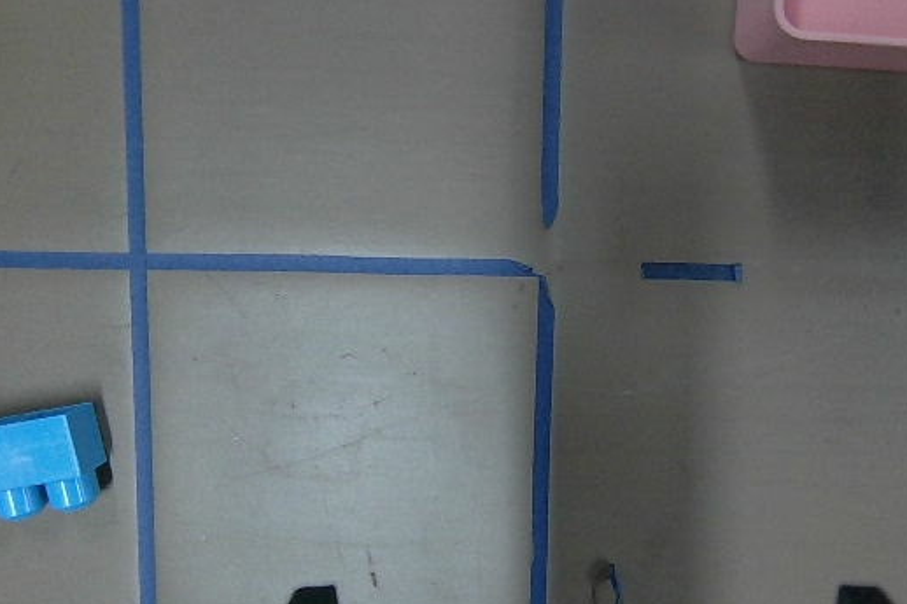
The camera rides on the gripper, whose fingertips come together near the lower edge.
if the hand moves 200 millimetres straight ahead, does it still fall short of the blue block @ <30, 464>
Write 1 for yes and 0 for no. 1
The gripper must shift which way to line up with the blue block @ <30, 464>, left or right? With the gripper as reference, the blue block @ <30, 464> sits to the left.
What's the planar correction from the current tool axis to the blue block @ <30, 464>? To line the gripper up with the blue block @ <30, 464> in its own frame, it should move 297 millimetres to the left and 65 millimetres down.
